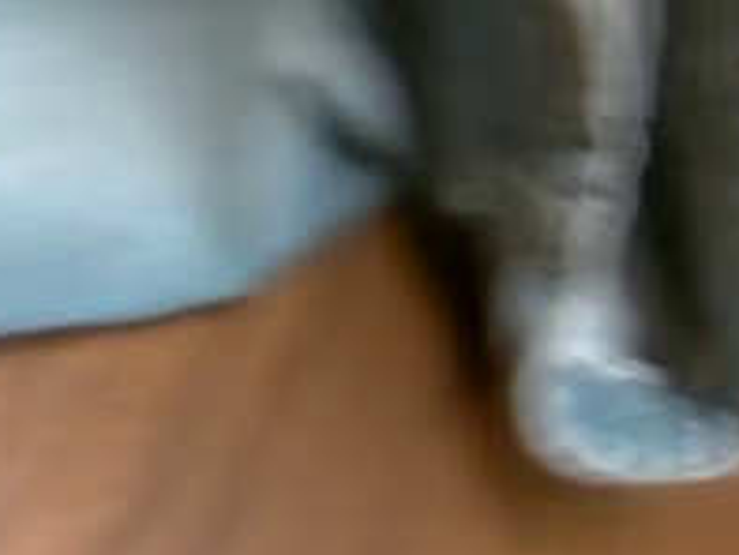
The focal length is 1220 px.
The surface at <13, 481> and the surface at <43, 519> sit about 0.5 in from each other.
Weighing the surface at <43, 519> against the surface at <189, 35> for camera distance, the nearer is the surface at <43, 519>.
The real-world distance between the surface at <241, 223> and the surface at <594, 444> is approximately 5.2 in.
